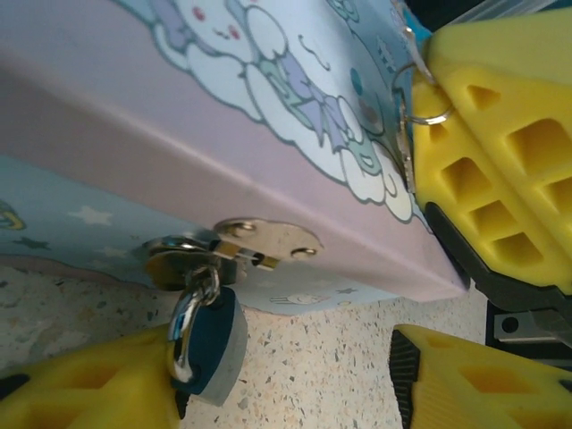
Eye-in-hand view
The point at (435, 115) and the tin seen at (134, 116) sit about 6.6 cm from each other.
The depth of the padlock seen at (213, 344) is 7.7 cm.
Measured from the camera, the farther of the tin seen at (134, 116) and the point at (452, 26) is the point at (452, 26).
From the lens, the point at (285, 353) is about 14.3 cm away.
